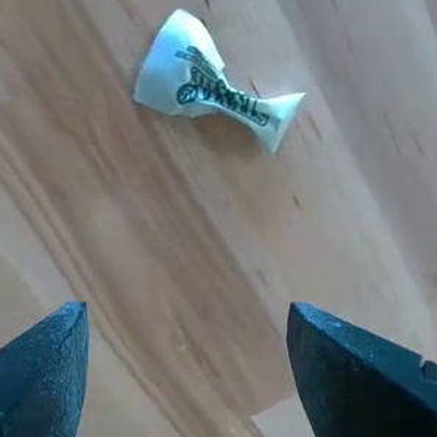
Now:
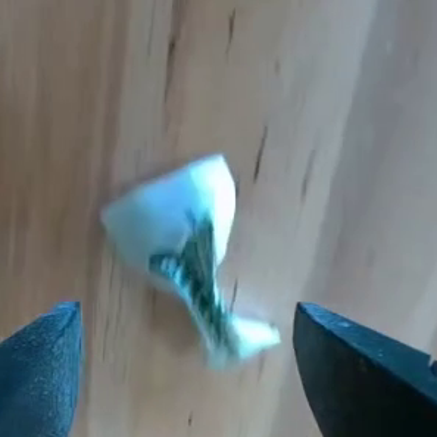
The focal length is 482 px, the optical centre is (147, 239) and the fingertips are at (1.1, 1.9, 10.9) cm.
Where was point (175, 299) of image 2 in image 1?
[211, 113]
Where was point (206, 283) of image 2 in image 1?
[220, 86]
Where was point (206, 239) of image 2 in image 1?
[198, 58]
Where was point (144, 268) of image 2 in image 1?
[178, 107]
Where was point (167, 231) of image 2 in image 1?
[174, 74]
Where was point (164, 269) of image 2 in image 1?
[189, 98]
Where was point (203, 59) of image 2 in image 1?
out of view
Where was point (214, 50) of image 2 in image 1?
out of view
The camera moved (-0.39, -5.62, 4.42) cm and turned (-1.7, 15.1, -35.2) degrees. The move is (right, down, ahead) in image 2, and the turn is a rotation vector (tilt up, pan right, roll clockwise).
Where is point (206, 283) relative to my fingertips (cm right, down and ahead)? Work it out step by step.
Same point in image 1: (220, 86)
Lens distortion: small
With the camera's turn undone = (220, 86) rotated by (1.7, -15.1, 35.2) degrees = (178, 107)
Shift in y = 107 - 283 = -176 px
Pixels from centre = 107 - 239 = -132 px
Depth = (focal length * move down - pixels from centre * move ahead) / shift = (482 * (-5.62) - (-132) * 4.42) / (-176) = (-2708.84 - (-583.44)) / (-176) = -2125.4 / (-176) = 12.1 cm
Right of the camera = (x - centre x) * depth / focal length = (206 - 147) * 12.1 / 482 = 1.5 cm
Down from the camera = (y - centre y) * depth / focal length = (283 - 239) * 12.1 / 482 = 1.1 cm
From the fingertips = (right, down, depth) - fingertips = (1.5, 1.1, 12.1) - (1.1, 1.9, 10.9) = (0.4, -0.8, 1.2) cm
Between the fingers? maybe
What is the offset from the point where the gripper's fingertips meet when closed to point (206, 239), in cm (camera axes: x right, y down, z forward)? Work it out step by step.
Same point in image 1: (198, 58)
Lens distortion: small
With the camera's turn undone = (198, 58) rotated by (1.7, -15.1, 35.2) degrees = (177, 71)
Shift in y = 71 - 239 = -168 px
Pixels from centre = 71 - 239 = -168 px
Depth = (focal length * move down - pixels from centre * move ahead) / shift = (482 * (-5.62) - (-168) * 4.42) / (-168) = (-2708.84 - (-742.56)) / (-168) = -1966.28 / (-168) = 11.7 cm
Right of the camera = (x - centre x) * depth / focal length = (206 - 147) * 11.7 / 482 = 1.4 cm
Down from the camera = (y - centre y) * depth / focal length = (239 - 239) * 11.7 / 482 = 0.0 cm
From the fingertips = (right, down, depth) - fingertips = (1.4, 0.0, 11.7) - (1.1, 1.9, 10.9) = (0.3, -1.9, 0.8) cm
Between the fingers? maybe
